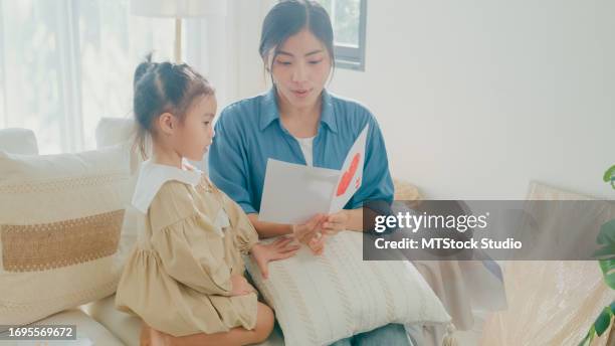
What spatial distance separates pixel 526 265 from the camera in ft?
7.77

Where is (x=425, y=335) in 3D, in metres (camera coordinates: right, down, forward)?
(0.31, 0.42, 1.76)

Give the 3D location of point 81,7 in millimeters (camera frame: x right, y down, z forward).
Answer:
(-935, -685, 2785)

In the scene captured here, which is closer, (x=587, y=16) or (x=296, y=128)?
(x=296, y=128)

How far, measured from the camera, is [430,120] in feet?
8.86

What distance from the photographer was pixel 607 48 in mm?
2105

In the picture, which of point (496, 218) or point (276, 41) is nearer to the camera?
point (276, 41)

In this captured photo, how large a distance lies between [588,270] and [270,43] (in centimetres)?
130

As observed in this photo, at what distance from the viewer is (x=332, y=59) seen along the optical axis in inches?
66.8

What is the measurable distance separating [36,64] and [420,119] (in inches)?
60.7

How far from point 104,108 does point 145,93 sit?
61.8 inches

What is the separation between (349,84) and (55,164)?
5.59 ft

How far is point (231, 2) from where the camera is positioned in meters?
3.37

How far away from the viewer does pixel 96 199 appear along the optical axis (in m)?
1.65

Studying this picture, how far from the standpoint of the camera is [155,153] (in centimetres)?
147

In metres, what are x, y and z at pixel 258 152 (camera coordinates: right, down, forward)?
(-0.12, -0.05, 1.71)

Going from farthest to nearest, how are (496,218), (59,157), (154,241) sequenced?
(496,218)
(59,157)
(154,241)

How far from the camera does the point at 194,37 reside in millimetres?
3271

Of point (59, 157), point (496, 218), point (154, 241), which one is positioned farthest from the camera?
point (496, 218)

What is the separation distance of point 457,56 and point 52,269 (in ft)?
5.42

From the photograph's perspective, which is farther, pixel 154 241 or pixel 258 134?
pixel 258 134

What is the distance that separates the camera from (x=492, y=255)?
8.45ft

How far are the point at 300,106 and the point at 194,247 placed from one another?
1.65 feet
